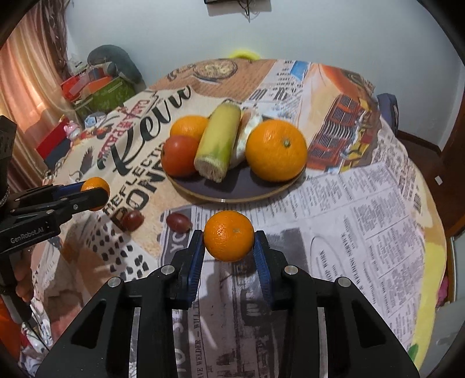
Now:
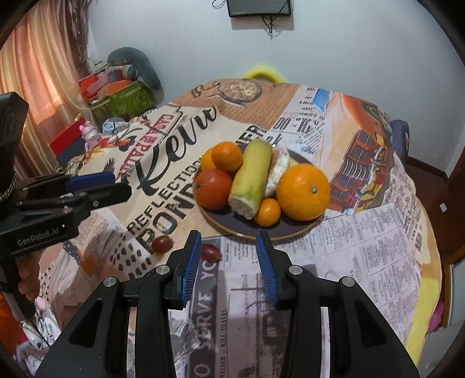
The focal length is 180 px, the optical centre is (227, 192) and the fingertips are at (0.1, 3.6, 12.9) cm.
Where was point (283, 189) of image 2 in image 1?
[252, 146]
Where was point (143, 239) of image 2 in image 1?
[117, 218]
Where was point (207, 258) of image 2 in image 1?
[176, 229]
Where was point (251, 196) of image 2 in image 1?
[217, 155]
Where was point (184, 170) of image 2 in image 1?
[157, 147]
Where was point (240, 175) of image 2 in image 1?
[204, 136]
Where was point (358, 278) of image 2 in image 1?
[353, 244]
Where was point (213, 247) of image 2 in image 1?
[183, 216]
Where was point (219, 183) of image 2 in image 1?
[183, 147]
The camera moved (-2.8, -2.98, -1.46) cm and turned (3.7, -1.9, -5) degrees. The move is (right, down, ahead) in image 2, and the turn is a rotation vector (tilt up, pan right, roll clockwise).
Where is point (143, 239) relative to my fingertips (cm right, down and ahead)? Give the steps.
Same point in image 1: (117, 218)
Lens distortion: too large to triangulate
Depth ≈ 22.5 cm
Right of the camera ≈ -11.6 cm
Down from the camera ≈ 6.5 cm
From the fingertips = (right, down, depth) − fingertips = (-11.6, 6.5, 22.5) − (0.1, 3.6, 12.9) = (-11.7, 2.9, 9.6) cm
Between the fingers? no
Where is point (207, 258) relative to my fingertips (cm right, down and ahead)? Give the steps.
Same point in image 1: (176, 229)
Lens distortion: small
Corrected for the turn = (176, 229) rotated by (-3.7, 1.9, 5) degrees = (178, 236)
Parallax in x = 178 − 207 = -29 px
Pixels from centre = 178 − 227 = -49 px
Depth = (focal length × move right − pixels from centre × move ahead) ÷ parallax = (180 × (-2.8) − (-49) × (-1.46)) ÷ (-29) = (-504 − 71.54) ÷ (-29) = -575.54 ÷ (-29) = 19.8 cm
Right of the camera ≈ -2.3 cm
Down from the camera ≈ 7.7 cm
From the fingertips = (right, down, depth) − fingertips = (-2.3, 7.7, 19.8) − (0.1, 3.6, 12.9) = (-2.4, 4.1, 6.9) cm
Between the fingers? no
